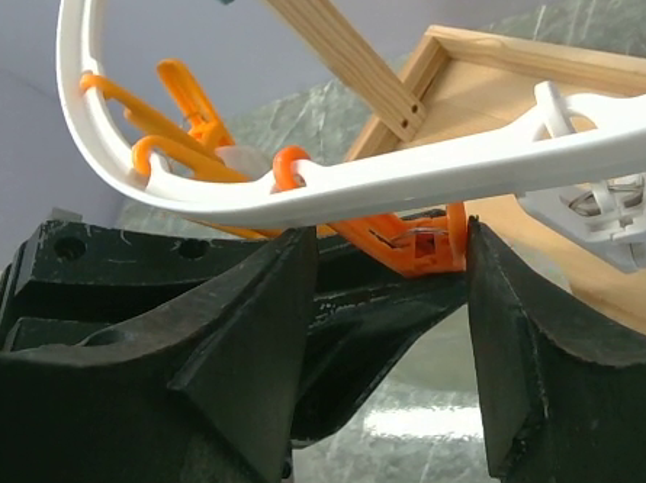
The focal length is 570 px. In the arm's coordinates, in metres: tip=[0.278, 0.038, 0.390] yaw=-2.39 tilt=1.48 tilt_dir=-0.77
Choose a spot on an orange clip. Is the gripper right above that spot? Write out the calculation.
Orange clip: pixel (428, 244)
Going straight down, the gripper lands at: (388, 235)
Offset right in the picture ≈ 0.003 m
Offset up in the picture ≈ 0.004 m
Picture right, in the arm's axes = (cos(yaw), sin(yaw)) = (cos(-2.39), sin(-2.39)) = (-0.731, -0.683)
Picture up, in the arm's axes = (-sin(yaw), cos(yaw)) = (0.683, -0.731)
Move = offset right × picture right + offset up × picture up = 0.003 × (-0.731, -0.683) + 0.004 × (0.683, -0.731) = (0.001, -0.005) m
Goal = tip + move = (0.278, 0.038) + (0.001, -0.005) = (0.279, 0.033) m
Length of the move = √(0.001² + (-0.005)²) = 0.005 m
Lined up (within 0.02 m)? 0.005 < 0.02, so yes
